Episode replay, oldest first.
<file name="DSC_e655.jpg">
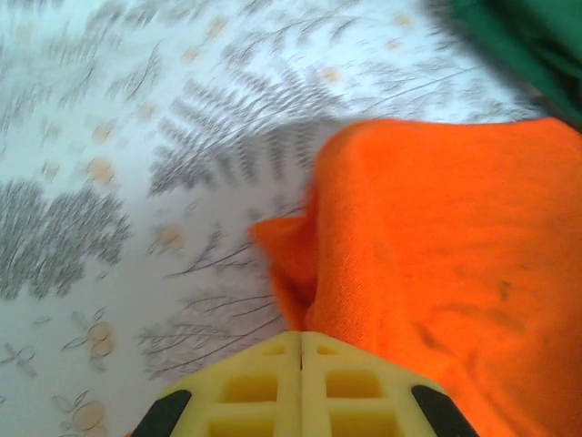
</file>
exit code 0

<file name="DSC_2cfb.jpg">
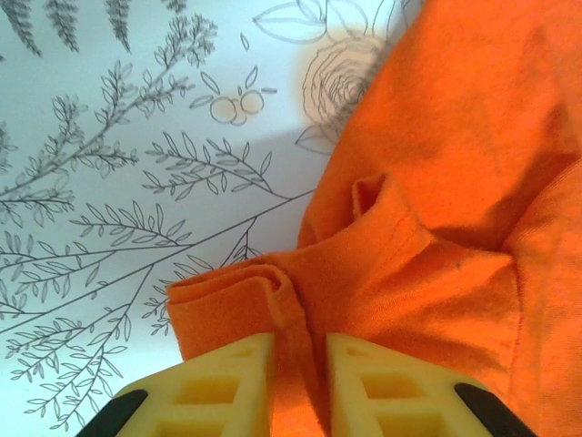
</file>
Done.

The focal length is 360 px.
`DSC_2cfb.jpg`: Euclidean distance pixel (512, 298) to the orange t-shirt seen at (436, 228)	0.033 m
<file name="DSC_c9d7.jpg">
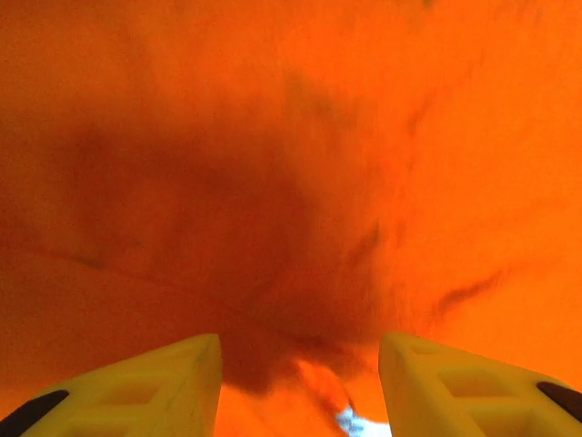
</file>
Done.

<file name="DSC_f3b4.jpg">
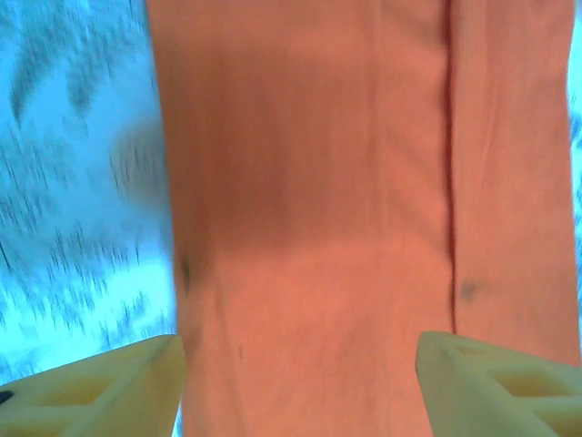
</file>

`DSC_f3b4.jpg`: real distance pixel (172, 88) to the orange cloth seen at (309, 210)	0.083 m
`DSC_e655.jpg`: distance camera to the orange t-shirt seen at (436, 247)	0.239 m
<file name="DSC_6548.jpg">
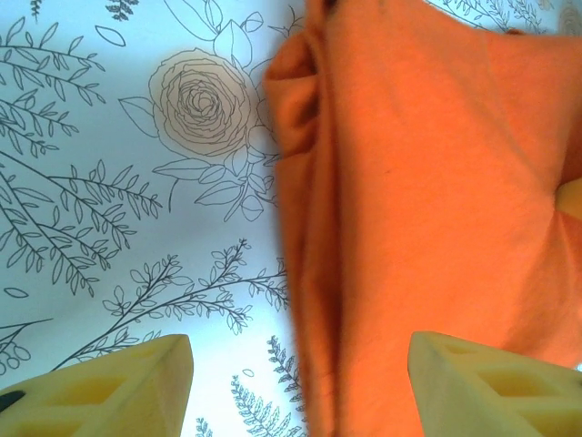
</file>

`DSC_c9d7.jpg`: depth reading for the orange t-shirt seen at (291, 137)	0.107 m
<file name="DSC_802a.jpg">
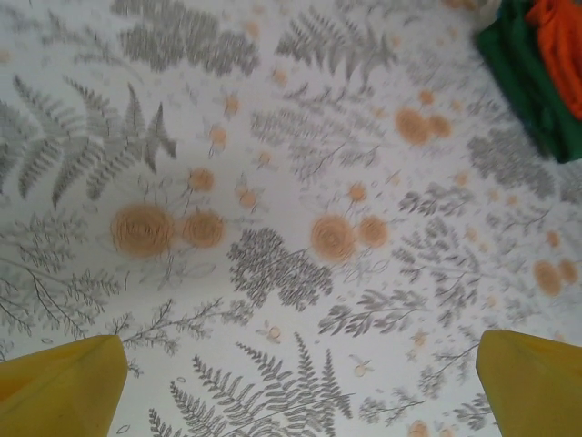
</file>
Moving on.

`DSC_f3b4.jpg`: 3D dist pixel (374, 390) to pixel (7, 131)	0.204 m
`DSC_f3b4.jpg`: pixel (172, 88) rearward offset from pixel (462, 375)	0.087 m
